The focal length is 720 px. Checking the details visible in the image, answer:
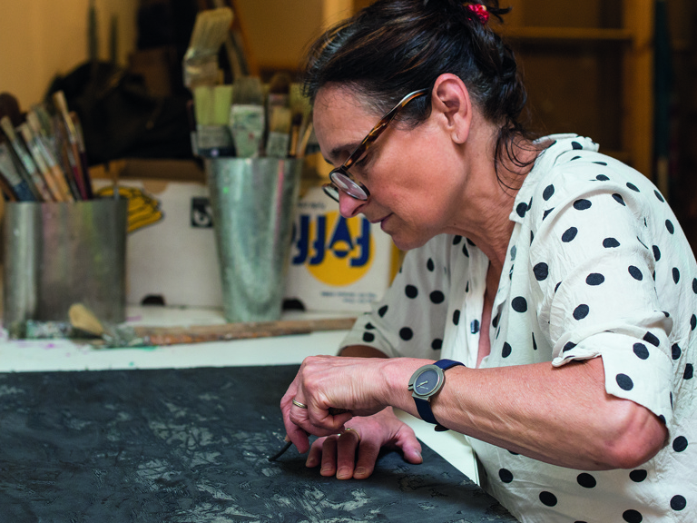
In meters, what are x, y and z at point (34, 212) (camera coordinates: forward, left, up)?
(1.28, 0.57, 0.09)

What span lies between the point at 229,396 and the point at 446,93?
19.8 inches

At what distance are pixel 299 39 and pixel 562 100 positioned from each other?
134 centimetres

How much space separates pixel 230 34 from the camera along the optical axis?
2.07m

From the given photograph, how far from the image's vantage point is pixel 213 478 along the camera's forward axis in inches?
28.6

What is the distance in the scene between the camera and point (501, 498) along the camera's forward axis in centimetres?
89

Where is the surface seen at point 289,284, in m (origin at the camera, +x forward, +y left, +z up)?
(1.57, 0.13, -0.05)

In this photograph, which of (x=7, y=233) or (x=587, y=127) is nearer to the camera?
(x=7, y=233)

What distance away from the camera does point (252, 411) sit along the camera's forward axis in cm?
95

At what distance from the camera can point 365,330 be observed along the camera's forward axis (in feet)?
3.66

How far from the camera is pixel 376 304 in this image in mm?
1139

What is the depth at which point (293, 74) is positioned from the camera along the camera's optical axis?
2.73m

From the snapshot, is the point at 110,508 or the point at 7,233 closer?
the point at 110,508

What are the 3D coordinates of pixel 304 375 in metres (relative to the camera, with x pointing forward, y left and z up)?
(0.79, 0.05, -0.12)

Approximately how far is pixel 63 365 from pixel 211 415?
362mm

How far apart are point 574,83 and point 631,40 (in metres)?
0.36

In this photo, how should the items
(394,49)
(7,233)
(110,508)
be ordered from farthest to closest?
(7,233), (394,49), (110,508)

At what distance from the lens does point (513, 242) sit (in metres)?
0.85

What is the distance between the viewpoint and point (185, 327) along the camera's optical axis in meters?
1.36

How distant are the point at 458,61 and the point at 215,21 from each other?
0.77m

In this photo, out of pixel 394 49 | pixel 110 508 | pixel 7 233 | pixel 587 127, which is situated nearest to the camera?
pixel 110 508

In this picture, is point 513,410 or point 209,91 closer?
point 513,410

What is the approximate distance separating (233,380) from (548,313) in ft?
1.68
